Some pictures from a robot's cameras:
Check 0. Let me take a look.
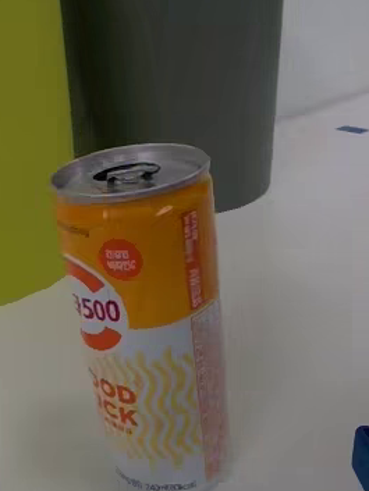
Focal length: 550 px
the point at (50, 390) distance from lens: 285 mm
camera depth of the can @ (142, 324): 172 mm
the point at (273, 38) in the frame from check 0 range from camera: 459 mm
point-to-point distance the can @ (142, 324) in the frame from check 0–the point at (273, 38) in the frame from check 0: 355 mm
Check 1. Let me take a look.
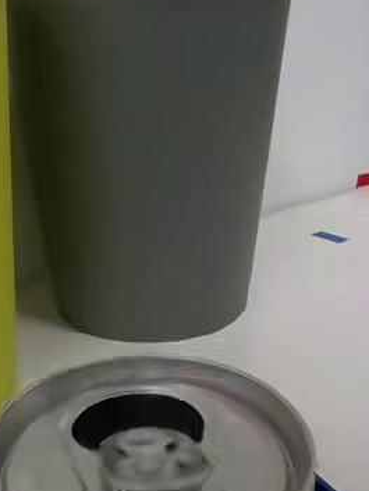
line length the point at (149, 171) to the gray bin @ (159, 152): 13 mm
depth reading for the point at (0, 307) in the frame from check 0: 373 mm
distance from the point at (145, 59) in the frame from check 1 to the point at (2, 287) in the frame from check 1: 148 mm
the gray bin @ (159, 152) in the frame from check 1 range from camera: 333 mm
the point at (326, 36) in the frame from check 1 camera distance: 679 mm
